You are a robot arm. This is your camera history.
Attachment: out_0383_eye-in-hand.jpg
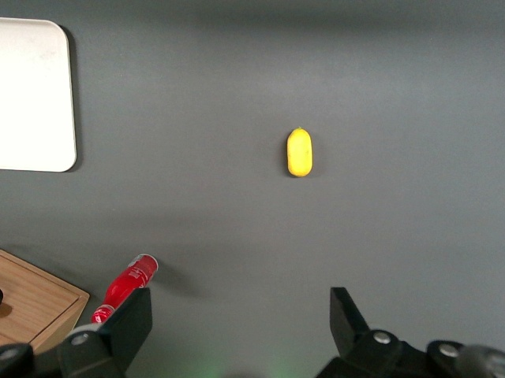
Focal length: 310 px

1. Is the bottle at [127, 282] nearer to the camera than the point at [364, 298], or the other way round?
the bottle at [127, 282]
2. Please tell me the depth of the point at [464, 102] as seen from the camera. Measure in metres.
0.567 meters
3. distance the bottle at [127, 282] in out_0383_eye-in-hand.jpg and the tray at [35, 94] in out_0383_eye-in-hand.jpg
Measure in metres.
0.385 meters
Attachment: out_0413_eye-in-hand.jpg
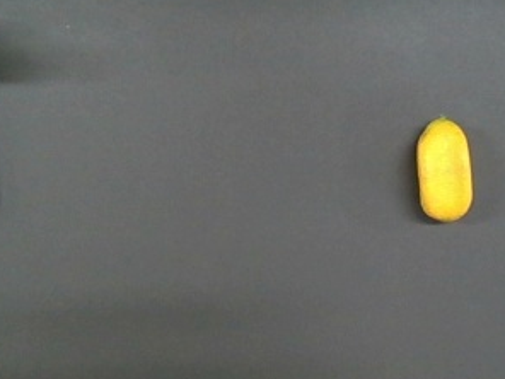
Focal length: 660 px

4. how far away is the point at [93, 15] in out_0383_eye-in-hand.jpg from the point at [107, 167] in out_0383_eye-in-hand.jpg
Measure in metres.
0.270 meters
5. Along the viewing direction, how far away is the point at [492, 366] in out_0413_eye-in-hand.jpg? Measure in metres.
0.596 meters
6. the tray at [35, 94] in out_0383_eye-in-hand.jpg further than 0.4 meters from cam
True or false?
true
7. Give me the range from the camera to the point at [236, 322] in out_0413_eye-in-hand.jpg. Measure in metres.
0.623 meters
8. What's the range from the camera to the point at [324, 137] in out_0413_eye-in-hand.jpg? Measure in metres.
0.590 meters
